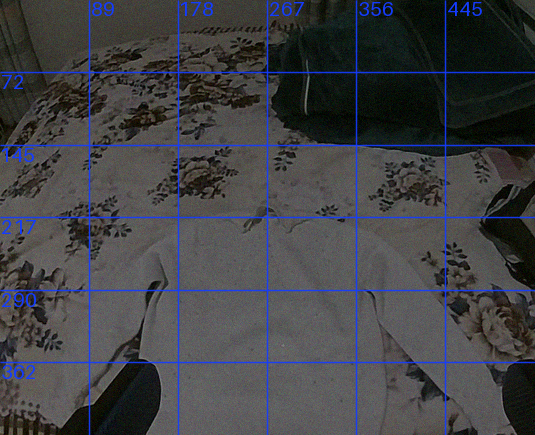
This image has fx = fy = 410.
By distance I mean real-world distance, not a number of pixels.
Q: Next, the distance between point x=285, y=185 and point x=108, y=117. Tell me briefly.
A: It's about 707 millimeters.
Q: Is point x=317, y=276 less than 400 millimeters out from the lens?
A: no
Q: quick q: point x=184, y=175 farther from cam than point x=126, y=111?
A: no
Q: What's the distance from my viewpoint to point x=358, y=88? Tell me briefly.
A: The depth is 1107 millimeters.
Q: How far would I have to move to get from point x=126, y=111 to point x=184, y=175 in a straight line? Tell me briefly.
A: Looks like 425 millimeters.
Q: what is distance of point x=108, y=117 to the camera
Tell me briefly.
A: Looks like 1320 millimeters.
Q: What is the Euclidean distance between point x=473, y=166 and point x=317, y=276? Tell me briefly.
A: Around 616 millimeters, point to point.
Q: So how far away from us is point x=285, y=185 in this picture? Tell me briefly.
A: About 1062 millimeters from the camera.
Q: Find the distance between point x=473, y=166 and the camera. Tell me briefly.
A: Depth: 1083 millimeters.
